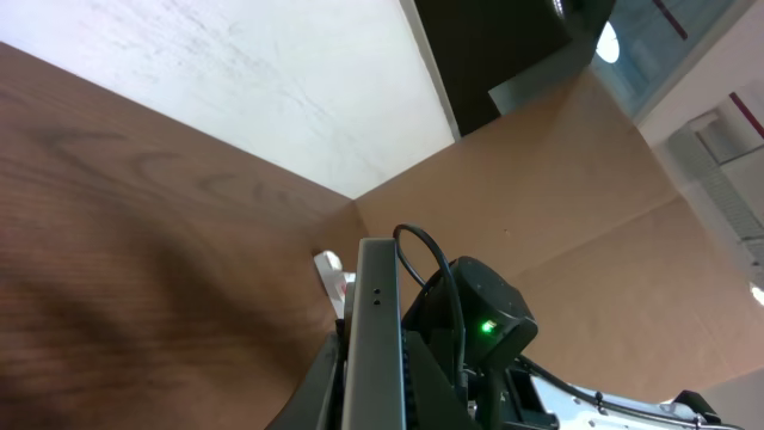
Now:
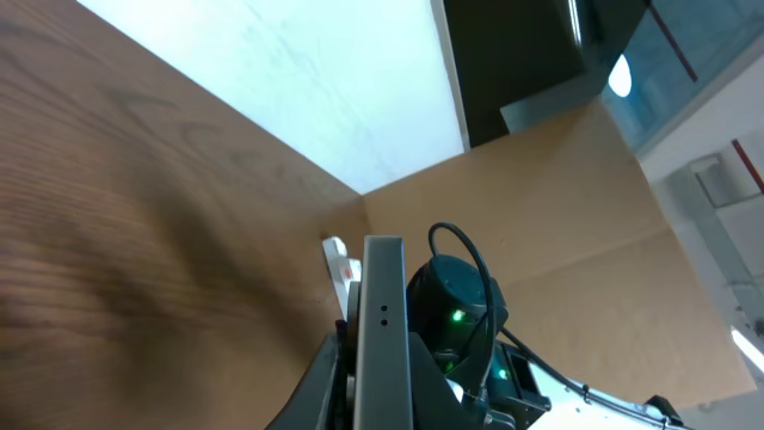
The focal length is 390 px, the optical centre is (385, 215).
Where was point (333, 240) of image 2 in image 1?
[325, 255]
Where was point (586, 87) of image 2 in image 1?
[574, 57]
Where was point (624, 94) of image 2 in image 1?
[613, 60]
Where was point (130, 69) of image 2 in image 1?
[62, 103]
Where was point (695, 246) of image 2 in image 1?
[703, 206]
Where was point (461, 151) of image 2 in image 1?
[451, 141]
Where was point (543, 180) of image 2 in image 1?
[540, 162]
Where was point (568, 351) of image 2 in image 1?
[588, 338]
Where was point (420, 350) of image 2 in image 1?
on the gripper
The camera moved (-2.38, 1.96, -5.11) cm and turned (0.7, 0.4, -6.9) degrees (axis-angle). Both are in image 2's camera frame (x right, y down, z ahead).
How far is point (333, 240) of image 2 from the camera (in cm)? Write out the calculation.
Match in image 1: (325, 255)
Lens distortion: small
With the camera's turn undone = (325, 255) rotated by (-0.7, -0.4, 6.9) degrees = (317, 252)
Parallax in x = 317 − 333 = -16 px
Pixels from centre = 317 − 385 = -68 px
Depth = (focal length × move right − pixels from centre × move ahead) / parallax = (390 × (-2.38) − (-68) × (-5.11)) / (-16) = (-928.2 − 347.48) / (-16) = -1275.68 / (-16) = 79.7 cm
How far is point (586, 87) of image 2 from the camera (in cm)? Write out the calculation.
Match in image 1: (574, 57)
Lens distortion: small
With the camera's turn undone = (574, 57) rotated by (-0.7, -0.4, 6.9) degrees = (587, 86)
Parallax in x = 587 − 586 = 1 px, too small to triangulate
Estimated depth ≈ 106.6 cm
